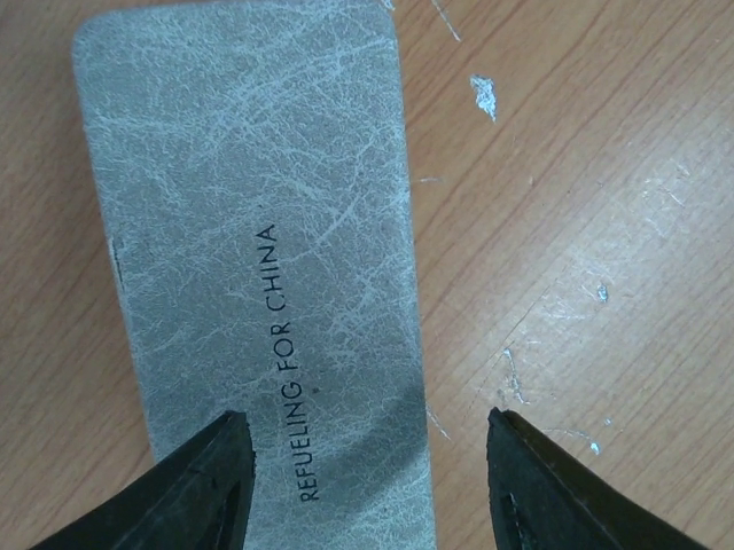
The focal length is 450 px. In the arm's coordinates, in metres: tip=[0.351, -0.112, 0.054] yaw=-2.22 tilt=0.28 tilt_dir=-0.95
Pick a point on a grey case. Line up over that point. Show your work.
Grey case: pixel (243, 123)
Going straight down, the gripper lands at: (366, 419)
Gap right in the picture ≈ -0.025 m
Gap up in the picture ≈ 0.066 m
Picture right, in the arm's axes = (cos(yaw), sin(yaw)) = (cos(-2.22), sin(-2.22)) = (-0.605, -0.797)
Picture up, in the arm's axes = (-sin(yaw), cos(yaw)) = (0.797, -0.605)
Move = gap right × picture right + gap up × picture up = -0.025 × (-0.605, -0.797) + 0.066 × (0.797, -0.605) = (0.068, -0.020) m
New position = tip + move = (0.351, -0.112) + (0.068, -0.020) = (0.419, -0.132) m
Length of the move = √(0.068² + (-0.020)²) = 0.071 m
Lined up to begin with (within 0.02 m)? 0.071 ≥ 0.02, so no
